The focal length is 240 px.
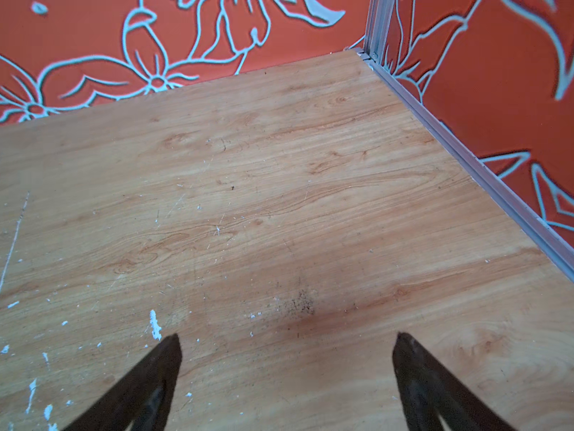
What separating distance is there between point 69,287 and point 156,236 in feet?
0.305

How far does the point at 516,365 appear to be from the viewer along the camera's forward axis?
18.7cm

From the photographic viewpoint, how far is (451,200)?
0.892 ft

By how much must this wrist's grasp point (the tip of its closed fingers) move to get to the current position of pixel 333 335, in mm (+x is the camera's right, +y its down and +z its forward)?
(40, 48, 113)

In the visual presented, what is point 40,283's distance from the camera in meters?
0.259

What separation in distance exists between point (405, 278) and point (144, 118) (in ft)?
1.494

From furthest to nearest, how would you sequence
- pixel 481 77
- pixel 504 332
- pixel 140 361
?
pixel 481 77, pixel 504 332, pixel 140 361

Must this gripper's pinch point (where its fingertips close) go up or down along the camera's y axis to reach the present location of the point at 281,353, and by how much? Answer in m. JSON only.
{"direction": "down", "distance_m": 0.060}

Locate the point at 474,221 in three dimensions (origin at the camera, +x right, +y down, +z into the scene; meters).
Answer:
(0.200, 0.006, 0.255)

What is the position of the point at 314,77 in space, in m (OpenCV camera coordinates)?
(0.050, -0.240, 0.440)

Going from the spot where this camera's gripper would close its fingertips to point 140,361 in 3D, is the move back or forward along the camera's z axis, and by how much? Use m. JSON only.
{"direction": "back", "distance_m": 0.017}

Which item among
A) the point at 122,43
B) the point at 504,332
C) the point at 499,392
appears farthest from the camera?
the point at 122,43

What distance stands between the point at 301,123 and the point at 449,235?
0.797ft

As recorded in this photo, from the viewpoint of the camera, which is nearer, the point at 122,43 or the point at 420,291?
the point at 420,291

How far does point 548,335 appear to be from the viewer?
0.642 feet

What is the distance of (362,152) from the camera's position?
0.325m

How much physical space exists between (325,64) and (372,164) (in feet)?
0.865

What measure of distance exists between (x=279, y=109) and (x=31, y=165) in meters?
0.392

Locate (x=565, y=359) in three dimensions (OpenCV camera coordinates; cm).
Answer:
(21.3, 10.3, 18.7)

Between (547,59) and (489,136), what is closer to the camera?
(547,59)

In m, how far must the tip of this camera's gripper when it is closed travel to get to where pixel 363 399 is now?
0.133

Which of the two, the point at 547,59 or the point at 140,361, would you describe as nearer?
the point at 140,361

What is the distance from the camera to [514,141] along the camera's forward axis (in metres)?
0.307

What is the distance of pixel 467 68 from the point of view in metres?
0.344

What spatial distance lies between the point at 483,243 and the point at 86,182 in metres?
0.492

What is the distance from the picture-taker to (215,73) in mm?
492

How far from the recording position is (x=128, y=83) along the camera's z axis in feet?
1.532
